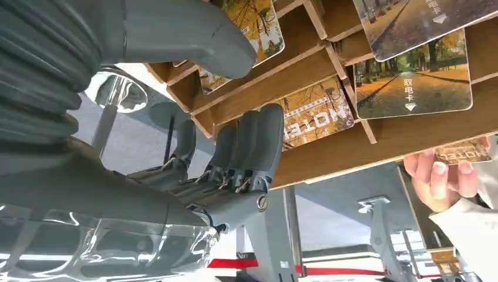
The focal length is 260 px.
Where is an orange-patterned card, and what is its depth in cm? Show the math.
Pixel: (317, 111)
Endpoints: (303, 89), (320, 137)
Apparent size = sqrt((320 - 303)**2 + (137 - 89)**2) = 51 px
True size ~ 3.6 cm
Depth = focal length * true size / apparent size = 260 * 3.6 / 51 = 18.4 cm
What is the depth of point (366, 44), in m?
0.132
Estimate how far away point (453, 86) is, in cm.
13.7
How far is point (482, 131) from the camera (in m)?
0.148
